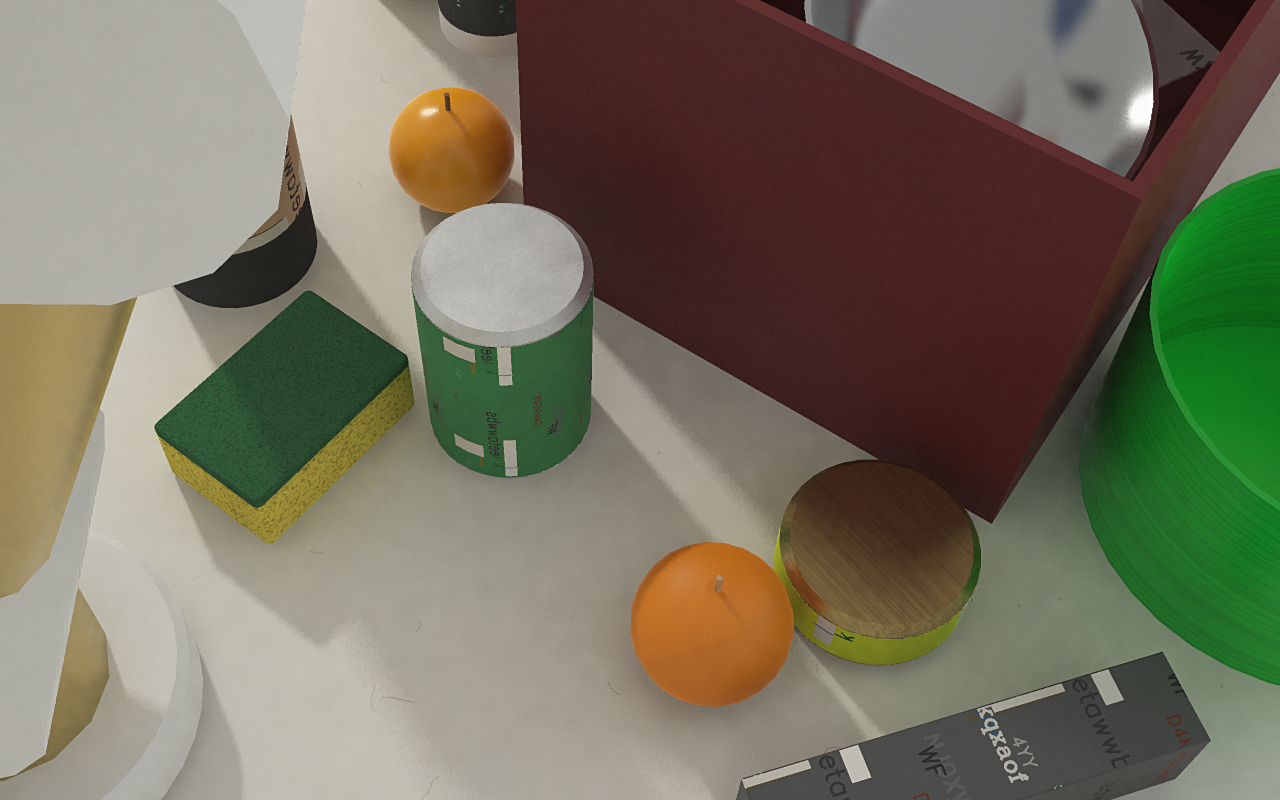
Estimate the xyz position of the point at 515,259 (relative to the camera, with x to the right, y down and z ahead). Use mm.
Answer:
(-51, -57, 629)

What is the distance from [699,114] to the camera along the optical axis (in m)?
0.614

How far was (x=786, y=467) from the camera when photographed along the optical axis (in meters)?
0.708

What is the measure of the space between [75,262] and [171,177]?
0.111 ft

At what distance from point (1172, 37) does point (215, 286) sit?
51.5cm

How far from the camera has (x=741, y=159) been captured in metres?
0.618

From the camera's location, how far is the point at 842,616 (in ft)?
2.065

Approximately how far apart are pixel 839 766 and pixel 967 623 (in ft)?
0.375

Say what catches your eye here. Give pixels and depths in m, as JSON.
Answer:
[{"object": "can", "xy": [877, 561], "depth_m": 0.643}]

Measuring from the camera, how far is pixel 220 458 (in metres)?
0.655

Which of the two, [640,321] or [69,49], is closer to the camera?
[69,49]

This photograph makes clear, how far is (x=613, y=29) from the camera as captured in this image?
608 millimetres

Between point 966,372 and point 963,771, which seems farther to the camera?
point 966,372

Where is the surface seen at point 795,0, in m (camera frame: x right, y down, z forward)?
(0.088, -0.226, 0.876)

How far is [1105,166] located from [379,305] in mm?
347

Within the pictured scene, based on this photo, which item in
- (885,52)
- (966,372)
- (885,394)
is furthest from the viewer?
(885,52)

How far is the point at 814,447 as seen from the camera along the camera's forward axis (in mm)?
714

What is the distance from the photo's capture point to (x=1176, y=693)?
605 millimetres
